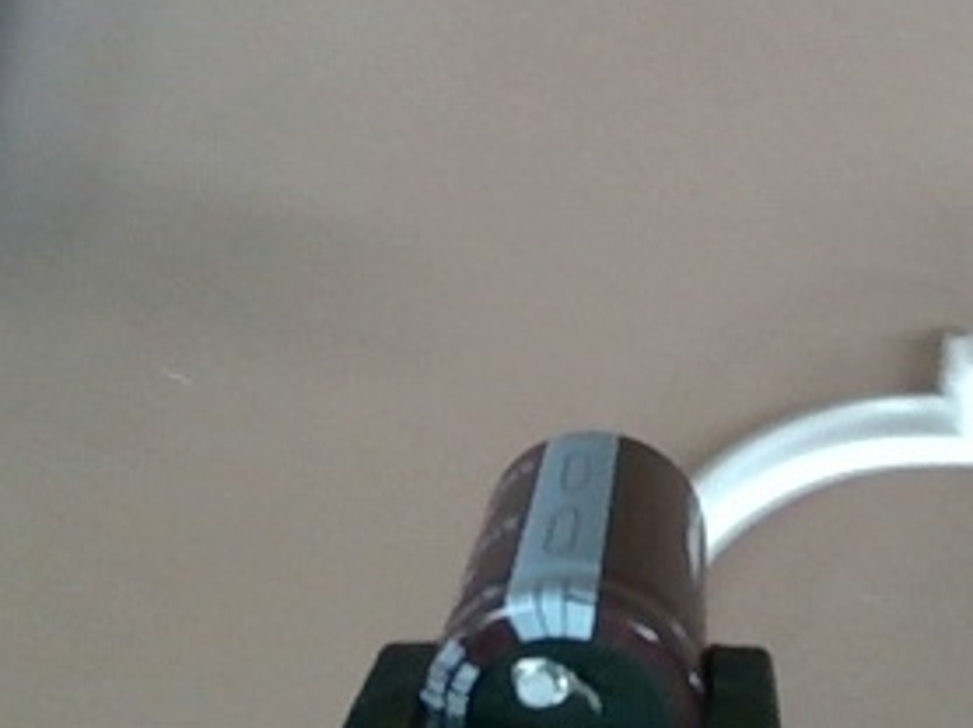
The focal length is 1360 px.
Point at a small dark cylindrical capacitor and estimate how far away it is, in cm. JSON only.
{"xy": [568, 666], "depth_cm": 13.6}
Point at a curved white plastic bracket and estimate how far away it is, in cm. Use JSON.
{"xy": [950, 428], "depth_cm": 33.2}
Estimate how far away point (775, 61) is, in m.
0.333
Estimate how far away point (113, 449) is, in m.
0.360
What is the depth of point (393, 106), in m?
0.339
